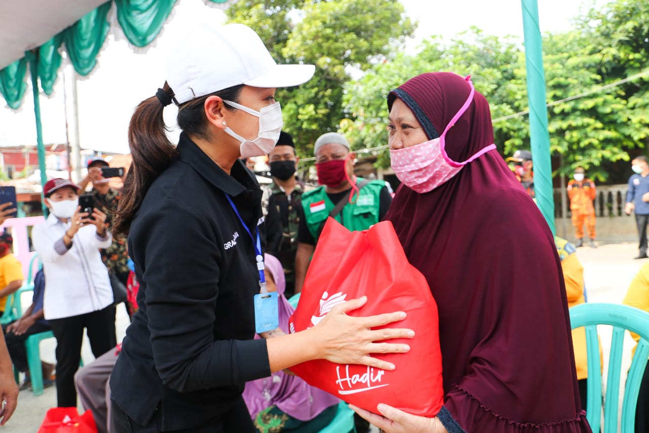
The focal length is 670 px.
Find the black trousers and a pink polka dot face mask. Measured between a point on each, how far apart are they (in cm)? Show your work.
Black trousers: at (213, 426), depth ≈ 119.9 cm
Pink polka dot face mask: at (430, 159), depth ≈ 125.9 cm
Difference across the image ≈ 62.4 cm
Depth difference = 125.9 − 119.9 = 6.0 cm
Total distance = √(difference across the image² + depth difference²) = √(62.4² + 6.0²) = 62.7 cm
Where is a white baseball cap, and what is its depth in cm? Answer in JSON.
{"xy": [226, 63], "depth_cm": 113.0}
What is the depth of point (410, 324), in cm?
110.2
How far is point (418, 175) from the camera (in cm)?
129.0
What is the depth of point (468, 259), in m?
1.197
